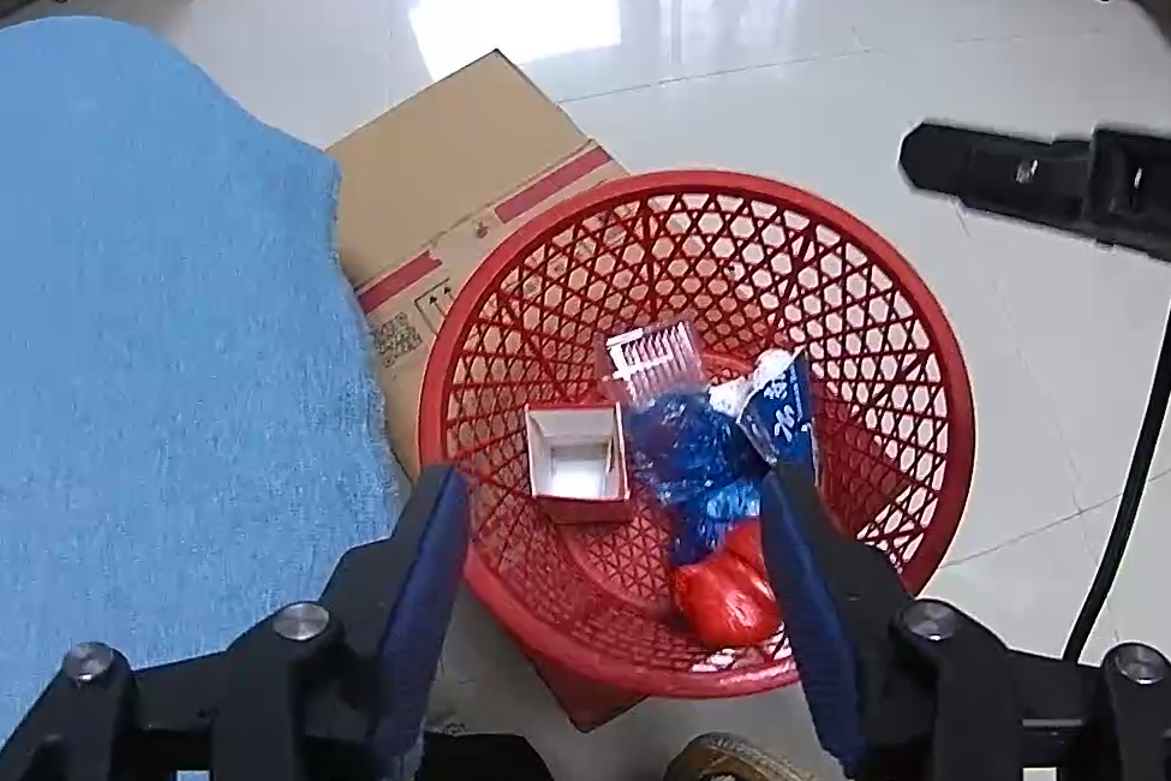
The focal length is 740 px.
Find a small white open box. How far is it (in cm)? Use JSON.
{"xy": [575, 466], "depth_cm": 34.5}
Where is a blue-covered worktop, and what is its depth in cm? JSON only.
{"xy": [11, 334], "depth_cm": 29.2}
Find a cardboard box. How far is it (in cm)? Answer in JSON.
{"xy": [455, 166], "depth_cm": 52.8}
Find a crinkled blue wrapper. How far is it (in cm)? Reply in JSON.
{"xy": [689, 448], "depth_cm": 35.0}
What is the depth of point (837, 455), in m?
0.401
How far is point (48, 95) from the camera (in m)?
0.382
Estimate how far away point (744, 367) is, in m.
0.437
